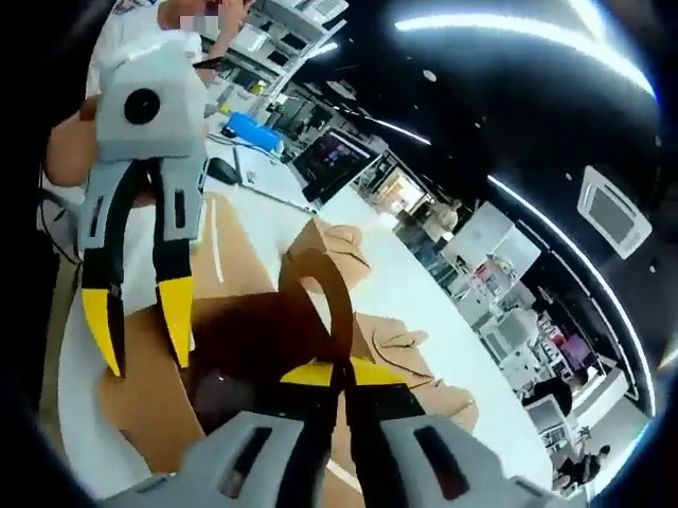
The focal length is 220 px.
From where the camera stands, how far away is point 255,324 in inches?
6.38

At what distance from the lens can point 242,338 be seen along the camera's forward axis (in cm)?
16.1

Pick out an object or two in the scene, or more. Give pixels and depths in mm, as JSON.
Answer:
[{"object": "table", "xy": [413, 302], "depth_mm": 625}, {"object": "paper box", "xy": [212, 349], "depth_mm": 149}]

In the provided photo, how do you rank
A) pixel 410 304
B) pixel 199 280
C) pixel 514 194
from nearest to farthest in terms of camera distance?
pixel 199 280, pixel 410 304, pixel 514 194

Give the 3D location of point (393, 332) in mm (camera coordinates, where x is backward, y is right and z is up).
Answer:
(-238, 57, -89)

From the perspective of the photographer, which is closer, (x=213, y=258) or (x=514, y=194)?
(x=213, y=258)

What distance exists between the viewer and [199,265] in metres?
0.13

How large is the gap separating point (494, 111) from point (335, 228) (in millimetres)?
2964

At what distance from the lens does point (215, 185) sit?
397 mm

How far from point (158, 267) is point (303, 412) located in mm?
102

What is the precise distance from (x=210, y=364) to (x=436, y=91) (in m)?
3.67

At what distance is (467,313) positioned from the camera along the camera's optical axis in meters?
2.64

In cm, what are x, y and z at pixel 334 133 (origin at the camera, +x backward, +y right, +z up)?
(-75.1, -3.5, 45.7)

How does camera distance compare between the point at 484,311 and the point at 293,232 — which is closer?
the point at 293,232

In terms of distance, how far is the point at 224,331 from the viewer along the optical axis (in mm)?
149

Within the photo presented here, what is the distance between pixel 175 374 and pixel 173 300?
4.1 centimetres

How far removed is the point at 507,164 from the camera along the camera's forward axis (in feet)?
8.32

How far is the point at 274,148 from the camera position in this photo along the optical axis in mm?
986
